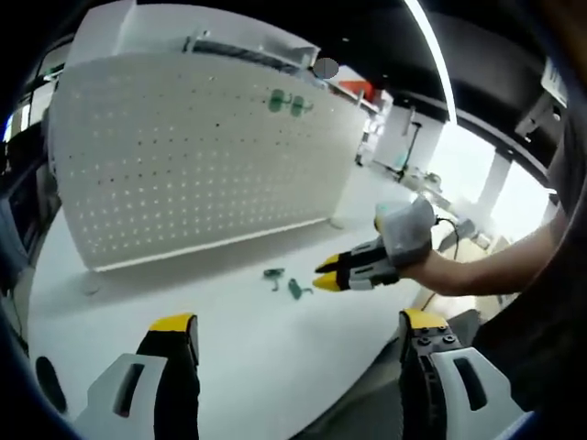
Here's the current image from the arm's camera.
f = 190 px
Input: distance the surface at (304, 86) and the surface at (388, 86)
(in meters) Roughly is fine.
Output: Around 4.91 m.
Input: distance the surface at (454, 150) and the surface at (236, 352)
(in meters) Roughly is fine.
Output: Around 5.68 m.
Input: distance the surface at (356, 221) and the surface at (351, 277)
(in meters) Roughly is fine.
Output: Around 0.48 m.
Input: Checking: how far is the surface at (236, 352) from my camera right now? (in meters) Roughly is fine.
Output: Around 0.23 m.
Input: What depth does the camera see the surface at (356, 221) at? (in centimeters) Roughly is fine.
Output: Around 70 cm.
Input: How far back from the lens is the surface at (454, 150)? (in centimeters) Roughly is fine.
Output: Around 351 cm.
